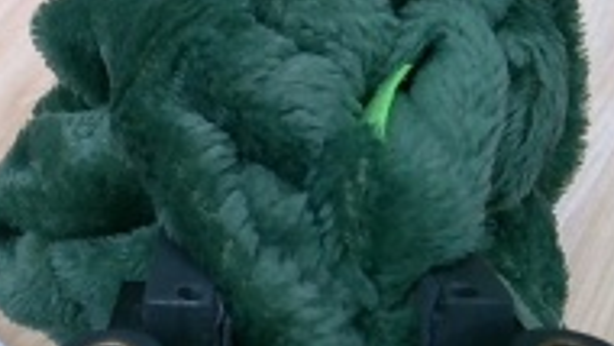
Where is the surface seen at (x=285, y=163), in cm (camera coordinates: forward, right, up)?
(8.0, -0.3, 0.1)

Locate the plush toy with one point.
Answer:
(302, 156)

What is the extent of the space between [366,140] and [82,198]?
0.132 ft

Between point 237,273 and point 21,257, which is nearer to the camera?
point 237,273

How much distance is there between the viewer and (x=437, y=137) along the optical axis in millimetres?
84

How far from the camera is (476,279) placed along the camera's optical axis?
82 millimetres

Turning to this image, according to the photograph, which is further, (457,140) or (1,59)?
(1,59)

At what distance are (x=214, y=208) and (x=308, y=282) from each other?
0.53 inches

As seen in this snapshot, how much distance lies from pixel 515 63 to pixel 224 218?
0.149 ft

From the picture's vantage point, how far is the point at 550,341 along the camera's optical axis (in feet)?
0.246

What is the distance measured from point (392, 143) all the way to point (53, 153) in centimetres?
4.6

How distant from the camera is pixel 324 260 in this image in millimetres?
81

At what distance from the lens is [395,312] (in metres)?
0.084

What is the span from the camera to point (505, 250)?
11.9 centimetres

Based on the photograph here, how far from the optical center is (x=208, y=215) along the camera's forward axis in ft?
0.261

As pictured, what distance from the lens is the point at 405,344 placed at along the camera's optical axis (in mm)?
83

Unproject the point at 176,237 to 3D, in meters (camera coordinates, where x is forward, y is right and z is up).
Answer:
(0.085, -0.016, -0.008)

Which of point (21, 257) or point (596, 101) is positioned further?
point (596, 101)
